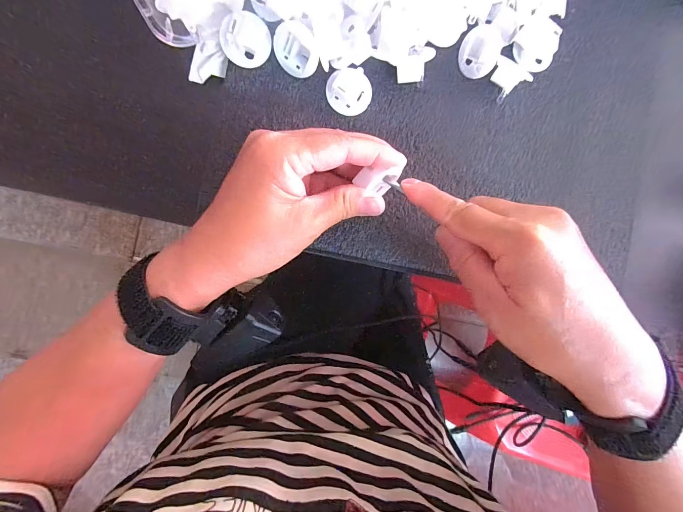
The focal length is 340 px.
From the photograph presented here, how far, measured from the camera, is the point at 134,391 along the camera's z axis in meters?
0.23

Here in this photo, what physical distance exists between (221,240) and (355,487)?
7.50 inches

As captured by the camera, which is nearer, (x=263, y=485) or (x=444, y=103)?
(x=263, y=485)

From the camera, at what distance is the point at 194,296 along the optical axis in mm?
189

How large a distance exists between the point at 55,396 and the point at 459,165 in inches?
12.18

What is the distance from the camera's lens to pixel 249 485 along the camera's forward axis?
0.703 ft

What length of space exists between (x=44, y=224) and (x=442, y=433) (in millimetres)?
1088

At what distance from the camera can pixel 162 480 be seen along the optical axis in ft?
0.71

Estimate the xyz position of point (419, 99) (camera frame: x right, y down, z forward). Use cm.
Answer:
(5.9, -11.9, 25.5)

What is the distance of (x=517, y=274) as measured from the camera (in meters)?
0.17

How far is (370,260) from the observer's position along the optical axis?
24.8 centimetres

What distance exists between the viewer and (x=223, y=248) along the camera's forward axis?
0.18 m

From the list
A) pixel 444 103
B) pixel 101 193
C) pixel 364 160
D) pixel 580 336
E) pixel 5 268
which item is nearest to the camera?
pixel 580 336

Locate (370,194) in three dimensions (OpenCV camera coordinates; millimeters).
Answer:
(18, -38, 207)

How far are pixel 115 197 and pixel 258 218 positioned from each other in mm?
282

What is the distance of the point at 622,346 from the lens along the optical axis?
0.556ft

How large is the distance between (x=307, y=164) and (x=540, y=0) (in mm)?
225

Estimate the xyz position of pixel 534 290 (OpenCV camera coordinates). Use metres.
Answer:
(0.094, 0.017, 0.163)

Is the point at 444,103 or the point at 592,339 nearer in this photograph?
the point at 592,339

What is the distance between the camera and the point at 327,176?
9.02 inches

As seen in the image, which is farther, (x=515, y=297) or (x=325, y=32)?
(x=325, y=32)

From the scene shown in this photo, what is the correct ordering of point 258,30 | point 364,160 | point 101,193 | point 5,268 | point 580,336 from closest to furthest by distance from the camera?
point 580,336 < point 364,160 < point 258,30 < point 101,193 < point 5,268
